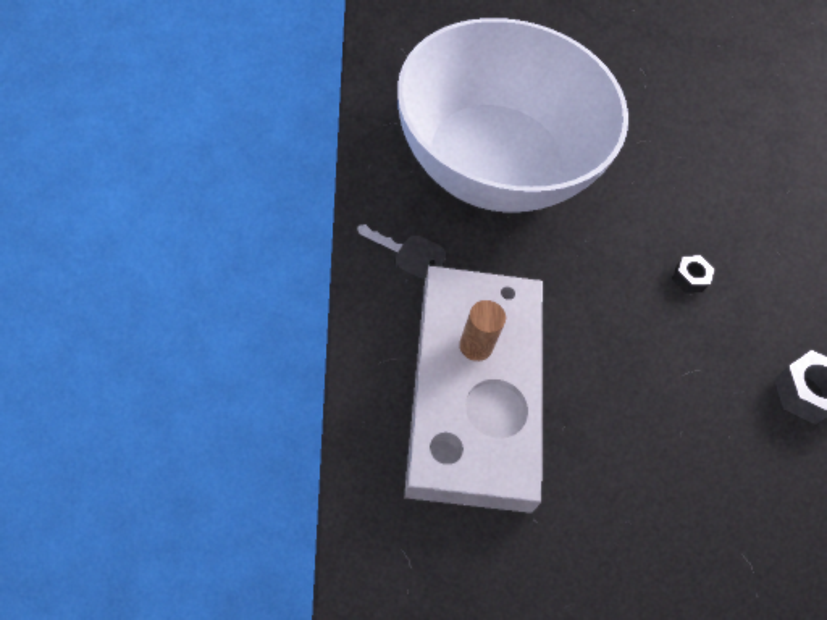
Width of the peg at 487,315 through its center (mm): 18 millimeters
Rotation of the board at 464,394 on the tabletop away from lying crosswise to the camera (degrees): 85 deg
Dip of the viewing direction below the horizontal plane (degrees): 60 deg
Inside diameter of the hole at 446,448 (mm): 16 millimeters
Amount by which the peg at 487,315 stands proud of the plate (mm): 32 millimeters
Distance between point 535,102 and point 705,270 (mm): 152 millimeters
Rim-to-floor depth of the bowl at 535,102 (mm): 48 millimeters
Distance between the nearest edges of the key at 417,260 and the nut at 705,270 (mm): 137 millimeters
